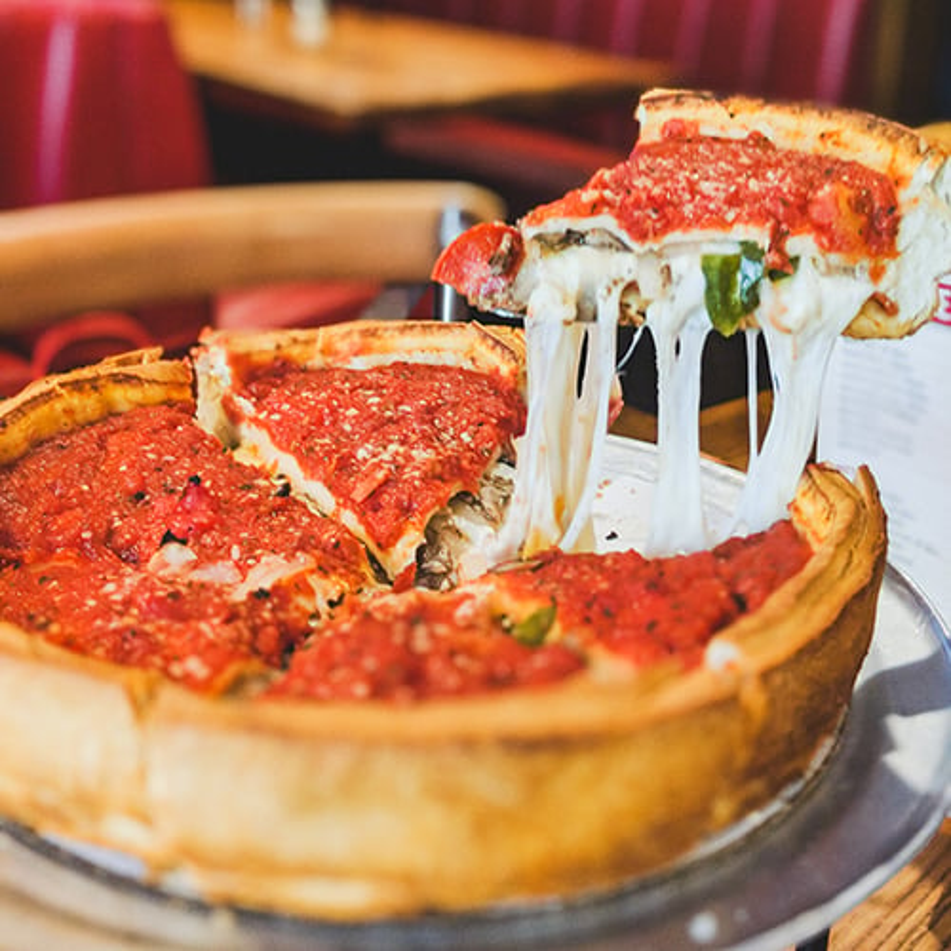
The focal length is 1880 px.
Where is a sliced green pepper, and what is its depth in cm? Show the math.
Location: (733, 286)
Edges: (719, 331), (744, 242)
Apparent size = sqrt((744 - 719)^2 + (331 - 242)^2) = 92 px
True size: about 2.5 cm
Depth = focal length * true size / apparent size = 1880 * 2.5 / 92 = 51.1 cm
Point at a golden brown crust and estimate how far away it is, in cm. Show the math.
Location: (379, 347)
Edges: (200, 343), (524, 347)
Apparent size = sqrt((524 - 200)^2 + (347 - 343)^2) = 324 px
True size: about 11.2 cm
Depth = focal length * true size / apparent size = 1880 * 11.2 / 324 = 65.0 cm
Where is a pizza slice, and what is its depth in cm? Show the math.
Location: (381, 428)
Edges: (194, 356), (510, 485)
Apparent size = sqrt((510 - 194)^2 + (485 - 356)^2) = 341 px
True size: about 11.1 cm
Depth = focal length * true size / apparent size = 1880 * 11.1 / 341 = 61.2 cm
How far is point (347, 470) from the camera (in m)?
0.590
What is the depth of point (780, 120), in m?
0.554
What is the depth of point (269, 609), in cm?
50.2
